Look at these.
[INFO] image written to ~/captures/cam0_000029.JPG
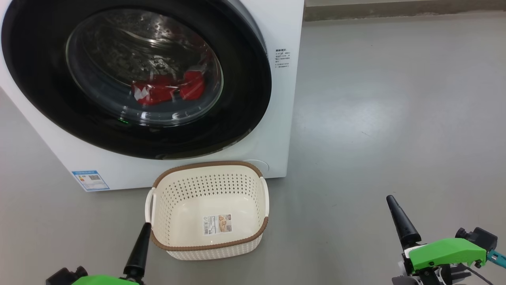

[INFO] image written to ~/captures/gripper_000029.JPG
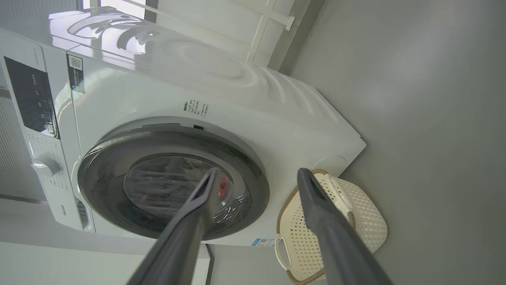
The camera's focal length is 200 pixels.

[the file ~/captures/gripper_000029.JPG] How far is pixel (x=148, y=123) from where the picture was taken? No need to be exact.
15 inches.

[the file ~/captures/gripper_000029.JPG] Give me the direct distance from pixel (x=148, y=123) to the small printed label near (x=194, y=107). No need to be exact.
4 inches.

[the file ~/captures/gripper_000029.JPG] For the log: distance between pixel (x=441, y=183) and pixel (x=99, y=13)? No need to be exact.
37 inches.

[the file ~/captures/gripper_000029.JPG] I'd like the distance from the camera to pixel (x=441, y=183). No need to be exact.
14 inches.

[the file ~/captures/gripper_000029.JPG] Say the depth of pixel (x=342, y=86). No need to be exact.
29 inches.

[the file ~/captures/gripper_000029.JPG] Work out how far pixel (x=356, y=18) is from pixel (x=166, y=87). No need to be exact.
31 inches.

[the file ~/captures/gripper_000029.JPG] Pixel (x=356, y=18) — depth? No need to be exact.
29 inches.

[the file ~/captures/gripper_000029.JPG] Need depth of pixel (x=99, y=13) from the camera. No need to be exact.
21 inches.

